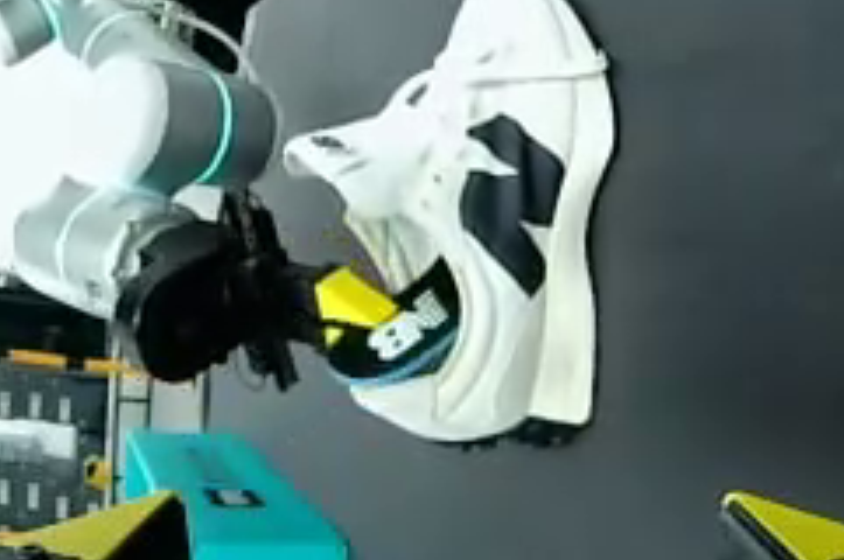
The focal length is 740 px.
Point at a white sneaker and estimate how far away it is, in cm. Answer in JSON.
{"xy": [467, 183], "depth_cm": 38.2}
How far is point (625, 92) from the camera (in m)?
0.409
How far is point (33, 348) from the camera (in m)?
2.342
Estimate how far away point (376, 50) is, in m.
0.721
